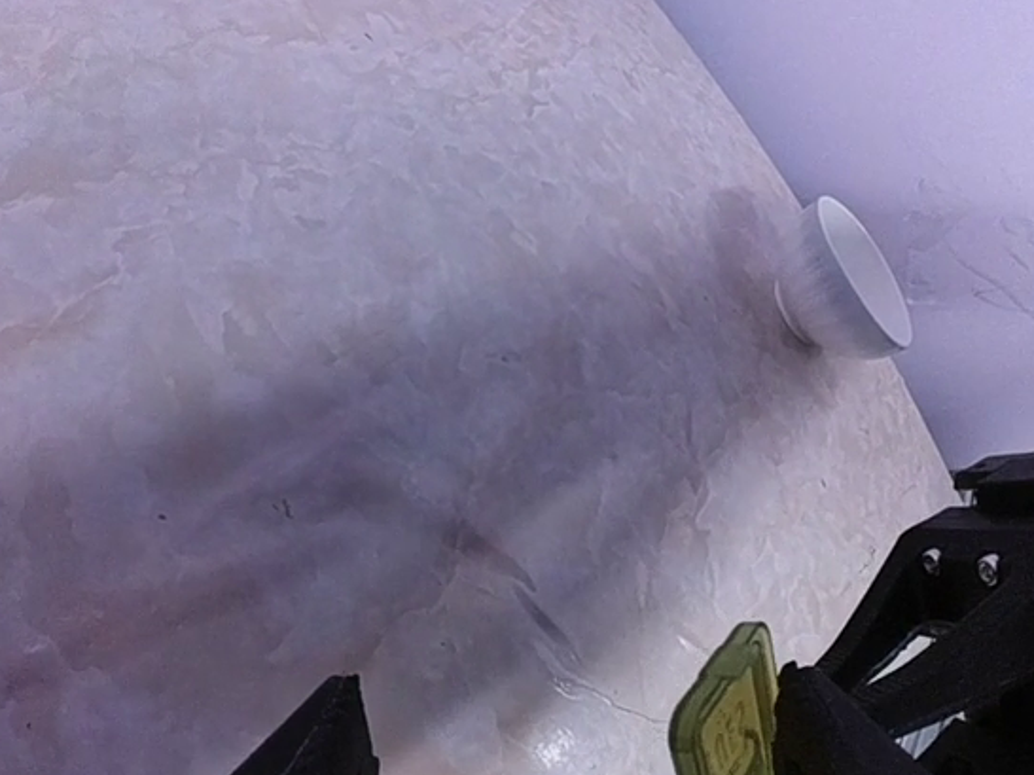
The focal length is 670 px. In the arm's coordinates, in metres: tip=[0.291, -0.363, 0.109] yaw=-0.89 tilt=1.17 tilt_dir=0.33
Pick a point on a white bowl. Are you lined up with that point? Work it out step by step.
White bowl: at (837, 294)
Going straight down, the gripper lands at: (338, 724)
Offset right in the picture ~ 0.253 m
Offset up in the picture ~ 0.247 m
Picture right, in the arm's axes = (cos(yaw), sin(yaw)) = (cos(-0.89), sin(-0.89)) = (0.629, -0.777)
Picture up, in the arm's axes = (-sin(yaw), cos(yaw)) = (0.777, 0.629)
Move = offset right * picture right + offset up * picture up = 0.253 * (0.629, -0.777) + 0.247 * (0.777, 0.629) = (0.351, -0.041) m
Target = tip + move = (0.291, -0.363) + (0.351, -0.041) = (0.642, -0.404) m
Distance to move = sqrt(0.351**2 + (-0.041)**2) = 0.353 m
Lined up (within 0.02 m)? 0.353 >= 0.02, so no
